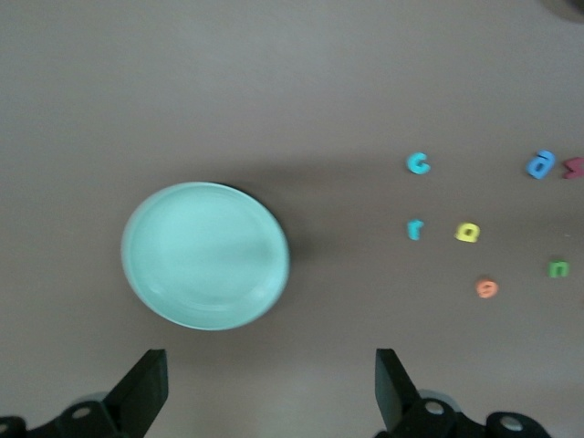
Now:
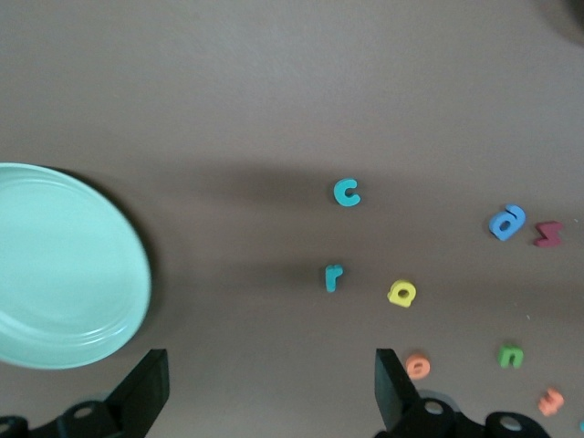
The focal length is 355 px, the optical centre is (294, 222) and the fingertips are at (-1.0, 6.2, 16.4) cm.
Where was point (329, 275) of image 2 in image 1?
[412, 228]
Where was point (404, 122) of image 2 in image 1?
[452, 103]
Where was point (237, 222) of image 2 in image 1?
[339, 199]
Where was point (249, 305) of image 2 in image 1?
[356, 260]
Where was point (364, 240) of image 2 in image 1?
[434, 196]
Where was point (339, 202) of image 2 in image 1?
[413, 171]
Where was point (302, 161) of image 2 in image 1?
[382, 146]
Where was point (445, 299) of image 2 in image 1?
[501, 231]
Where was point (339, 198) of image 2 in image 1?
[412, 168]
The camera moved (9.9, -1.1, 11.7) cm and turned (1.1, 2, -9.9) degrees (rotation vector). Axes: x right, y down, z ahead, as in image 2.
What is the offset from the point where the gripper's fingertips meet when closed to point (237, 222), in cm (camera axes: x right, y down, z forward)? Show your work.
In image 1: (339, 199)
Lens distortion: small
Corrected for the turn = (339, 199) rotated by (-1.1, -2, 9.9) degrees = (329, 213)
Shift in x = 329 - 237 = 92 px
Pixels from centre = 329 - 294 = 35 px
Depth = (focal length * move right - pixels from centre * move ahead) / shift = (355 * 9.9 - 35 * 11.7) / 92 = (3514.5 - 409.5) / 92 = 3105 / 92 = 33.8 cm
Right of the camera = (x - centre x) * depth / focal length = (237 - 294) * 33.8 / 355 = -5.4 cm
Down from the camera = (y - centre y) * depth / focal length = (222 - 222) * 33.8 / 355 = 0.0 cm
From the fingertips = (right, down, depth) - fingertips = (-5.4, 0.0, 33.8) - (-1.0, 6.2, 16.4) = (-4.4, -6.2, 17.4) cm
Between the fingers? no
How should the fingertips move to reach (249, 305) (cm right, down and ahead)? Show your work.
In image 1: (356, 260)
Lens distortion: small
Corrected for the turn = (356, 260) rotated by (-1.1, -2, 9.9) degrees = (335, 276)
Shift in x = 335 - 249 = 86 px
Pixels from centre = 335 - 294 = 41 px
Depth = (focal length * move right - pixels from centre * move ahead) / shift = (355 * 9.9 - 41 * 11.7) / 86 = (3514.5 - 479.7) / 86 = 3034.8 / 86 = 35.3 cm
Right of the camera = (x - centre x) * depth / focal length = (249 - 294) * 35.3 / 355 = -4.5 cm
Down from the camera = (y - centre y) * depth / focal length = (305 - 222) * 35.3 / 355 = 8.3 cm
From the fingertips = (right, down, depth) - fingertips = (-4.5, 8.3, 35.3) - (-1.0, 6.2, 16.4) = (-3.5, 2.1, 18.9) cm
Between the fingers? no
